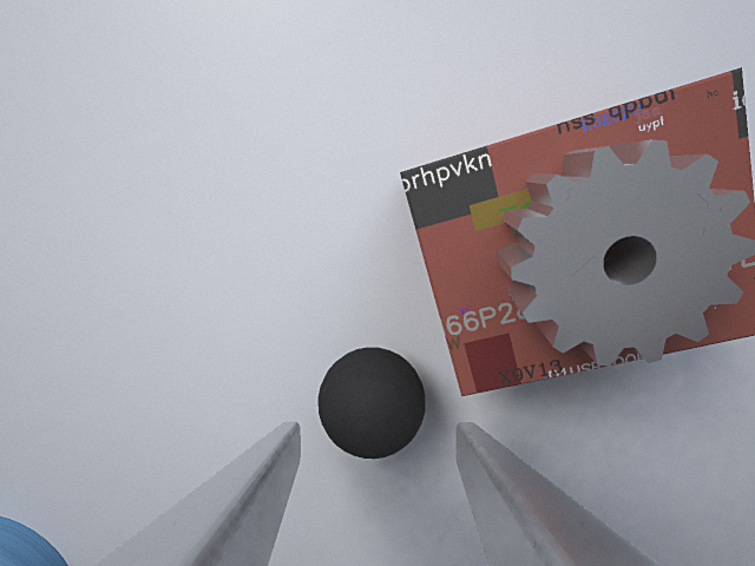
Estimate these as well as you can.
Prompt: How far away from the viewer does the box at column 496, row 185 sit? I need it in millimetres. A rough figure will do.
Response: The scene depth at the box is 116 millimetres.

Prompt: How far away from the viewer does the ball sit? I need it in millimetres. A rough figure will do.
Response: The scene depth at the ball is 150 millimetres.

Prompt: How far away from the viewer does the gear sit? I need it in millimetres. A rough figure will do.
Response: The scene depth at the gear is 102 millimetres.

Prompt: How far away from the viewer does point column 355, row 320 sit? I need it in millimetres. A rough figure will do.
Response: The scene depth at point column 355, row 320 is 185 millimetres.

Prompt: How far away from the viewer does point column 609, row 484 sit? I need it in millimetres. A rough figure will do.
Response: The scene depth at point column 609, row 484 is 193 millimetres.

